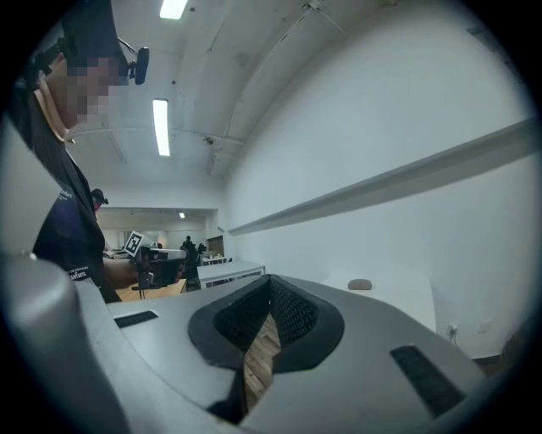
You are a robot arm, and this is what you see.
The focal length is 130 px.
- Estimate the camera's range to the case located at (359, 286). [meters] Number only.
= 0.71
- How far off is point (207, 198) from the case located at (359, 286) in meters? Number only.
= 3.86
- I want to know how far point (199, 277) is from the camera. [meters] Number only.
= 1.57
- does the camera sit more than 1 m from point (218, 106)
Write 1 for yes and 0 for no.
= 1
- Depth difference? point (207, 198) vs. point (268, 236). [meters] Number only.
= 1.41
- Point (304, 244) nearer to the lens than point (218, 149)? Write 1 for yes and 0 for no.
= 1
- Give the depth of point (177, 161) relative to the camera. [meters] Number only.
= 3.00
